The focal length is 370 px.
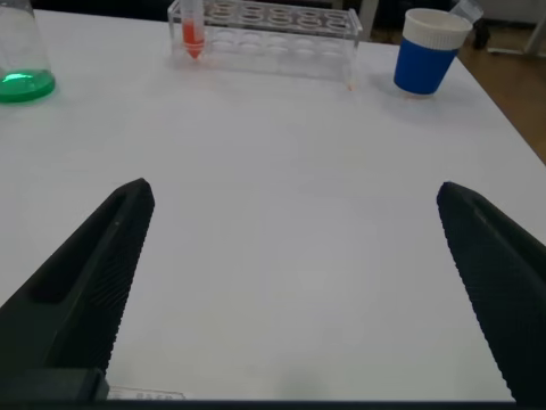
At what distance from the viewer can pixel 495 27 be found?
3140mm

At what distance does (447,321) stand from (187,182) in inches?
9.19

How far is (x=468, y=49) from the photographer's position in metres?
2.686

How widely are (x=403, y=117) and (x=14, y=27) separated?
43.2 centimetres

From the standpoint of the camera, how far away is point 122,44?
1.759ft

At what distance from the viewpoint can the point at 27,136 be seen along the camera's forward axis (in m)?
0.358

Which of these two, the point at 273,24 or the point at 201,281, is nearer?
the point at 201,281

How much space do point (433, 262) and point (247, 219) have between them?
151 millimetres

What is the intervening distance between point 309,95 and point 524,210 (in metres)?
0.268

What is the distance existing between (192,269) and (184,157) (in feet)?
0.436

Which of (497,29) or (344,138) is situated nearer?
(344,138)

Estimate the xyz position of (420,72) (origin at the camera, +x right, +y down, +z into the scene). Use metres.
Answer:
(0.184, -0.166, 0.465)

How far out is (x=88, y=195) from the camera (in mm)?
308

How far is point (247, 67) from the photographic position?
0.509 meters

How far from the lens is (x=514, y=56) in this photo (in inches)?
105.07

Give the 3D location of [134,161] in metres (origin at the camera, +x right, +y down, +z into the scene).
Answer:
(-0.130, -0.041, 0.346)

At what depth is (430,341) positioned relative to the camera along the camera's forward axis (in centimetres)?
24.1

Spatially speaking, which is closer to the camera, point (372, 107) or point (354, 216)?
point (354, 216)

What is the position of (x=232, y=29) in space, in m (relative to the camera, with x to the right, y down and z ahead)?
(-0.054, -0.236, 0.497)

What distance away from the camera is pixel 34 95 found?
15.90 inches

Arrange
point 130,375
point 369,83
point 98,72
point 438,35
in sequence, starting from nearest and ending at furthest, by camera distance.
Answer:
1. point 130,375
2. point 438,35
3. point 98,72
4. point 369,83

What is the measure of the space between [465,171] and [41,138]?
427mm

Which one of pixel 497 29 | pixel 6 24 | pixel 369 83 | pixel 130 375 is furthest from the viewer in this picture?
pixel 497 29
